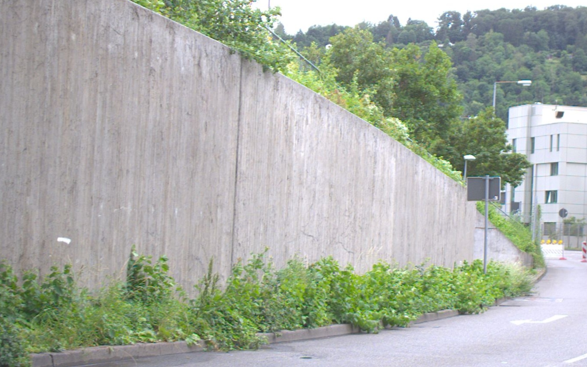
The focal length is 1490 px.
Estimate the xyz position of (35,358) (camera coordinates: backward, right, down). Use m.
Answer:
(-12.37, -2.15, 1.44)

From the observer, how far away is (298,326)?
18367 millimetres

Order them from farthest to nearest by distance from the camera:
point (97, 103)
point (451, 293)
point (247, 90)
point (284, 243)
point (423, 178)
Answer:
point (423, 178)
point (451, 293)
point (284, 243)
point (247, 90)
point (97, 103)

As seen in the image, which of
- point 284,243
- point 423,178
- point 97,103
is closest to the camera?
point 97,103

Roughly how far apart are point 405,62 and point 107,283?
35.5 metres

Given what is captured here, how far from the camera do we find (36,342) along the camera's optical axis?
12.5 metres

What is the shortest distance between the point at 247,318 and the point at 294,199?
18.5 feet

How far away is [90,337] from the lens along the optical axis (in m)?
13.9

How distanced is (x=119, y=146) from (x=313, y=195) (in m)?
6.64

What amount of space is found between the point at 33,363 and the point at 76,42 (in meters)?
4.69

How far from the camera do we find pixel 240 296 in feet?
54.5

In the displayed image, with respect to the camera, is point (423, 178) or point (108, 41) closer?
point (108, 41)

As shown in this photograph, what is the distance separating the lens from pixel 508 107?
254ft

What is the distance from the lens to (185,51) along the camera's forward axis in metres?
18.1

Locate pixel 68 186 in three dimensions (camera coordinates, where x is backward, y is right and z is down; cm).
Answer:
(-1568, -237, 3)

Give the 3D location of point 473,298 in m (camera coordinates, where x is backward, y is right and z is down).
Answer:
(-28.50, 3.44, 2.19)

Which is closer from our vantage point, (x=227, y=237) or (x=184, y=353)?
(x=184, y=353)

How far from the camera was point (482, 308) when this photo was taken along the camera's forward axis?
2847 cm

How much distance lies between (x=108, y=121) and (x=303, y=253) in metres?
6.76

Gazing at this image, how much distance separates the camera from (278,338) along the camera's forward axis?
1685cm

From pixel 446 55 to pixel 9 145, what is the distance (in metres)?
47.7

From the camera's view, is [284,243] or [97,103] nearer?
[97,103]

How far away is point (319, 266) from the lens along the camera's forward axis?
22.4m
